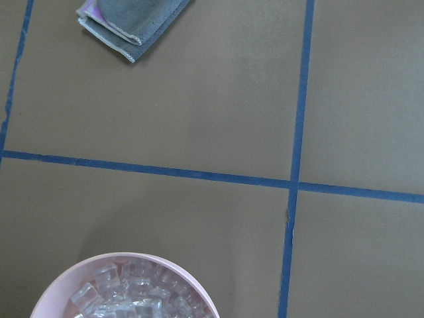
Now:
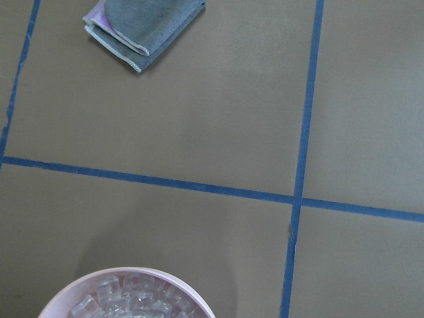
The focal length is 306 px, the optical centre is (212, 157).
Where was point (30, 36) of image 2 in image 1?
[25, 31]
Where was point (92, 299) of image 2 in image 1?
[91, 286]
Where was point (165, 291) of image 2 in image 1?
[162, 277]
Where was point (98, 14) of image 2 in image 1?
[91, 6]
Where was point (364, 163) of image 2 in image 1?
[361, 146]
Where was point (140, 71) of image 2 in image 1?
[133, 61]
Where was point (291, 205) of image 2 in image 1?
[287, 190]
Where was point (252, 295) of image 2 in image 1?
[250, 281]
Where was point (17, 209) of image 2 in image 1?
[18, 202]
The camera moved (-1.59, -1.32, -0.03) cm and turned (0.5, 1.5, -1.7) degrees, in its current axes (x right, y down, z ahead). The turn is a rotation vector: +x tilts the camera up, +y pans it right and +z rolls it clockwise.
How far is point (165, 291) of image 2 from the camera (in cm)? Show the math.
Same point in image 1: (162, 277)
Lens distortion: small
With the camera's turn undone = (162, 277) rotated by (-0.5, -1.5, 1.7) degrees = (150, 279)
Disparity in x = 150 - 165 = -15 px
Pixels from centre = 150 - 212 = -62 px
Depth = (focal length · move right - pixels from centre · move ahead) / disparity = (306 · (-1.59) - (-62) · (-0.03)) / (-15) = (-486.54 - 1.86) / (-15) = -488.4 / (-15) = 32.6 cm
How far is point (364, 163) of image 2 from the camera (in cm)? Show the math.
Same point in image 1: (361, 146)
Lens distortion: small
With the camera's turn undone = (361, 146) rotated by (-0.5, -1.5, 1.7) degrees = (351, 153)
Disparity in x = 351 - 364 = -13 px
Pixels from centre = 351 - 212 = 139 px
Depth = (focal length · move right - pixels from centre · move ahead) / disparity = (306 · (-1.59) - 139 · (-0.03)) / (-13) = (-486.54 - (-4.17)) / (-13) = -482.37 / (-13) = 37.1 cm
